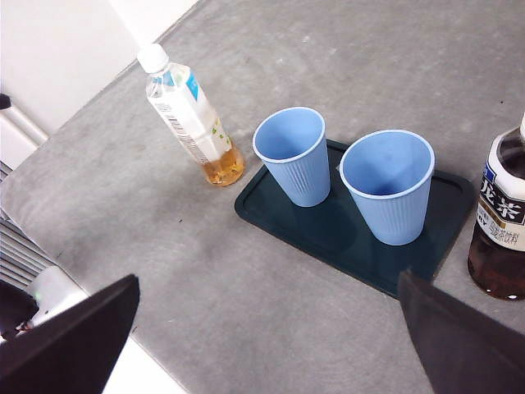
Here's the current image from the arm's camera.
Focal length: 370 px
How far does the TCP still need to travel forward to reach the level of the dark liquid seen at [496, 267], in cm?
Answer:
approx. 16.1 cm
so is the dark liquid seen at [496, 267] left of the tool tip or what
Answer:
no
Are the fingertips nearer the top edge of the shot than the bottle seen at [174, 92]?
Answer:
no
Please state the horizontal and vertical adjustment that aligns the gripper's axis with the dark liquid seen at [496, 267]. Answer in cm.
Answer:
right by 18.8 cm, down by 9.5 cm
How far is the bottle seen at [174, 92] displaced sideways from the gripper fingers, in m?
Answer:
left by 0.109 m
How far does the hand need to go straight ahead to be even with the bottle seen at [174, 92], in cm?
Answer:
approx. 33.8 cm
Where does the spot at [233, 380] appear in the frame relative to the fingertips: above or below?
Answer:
below
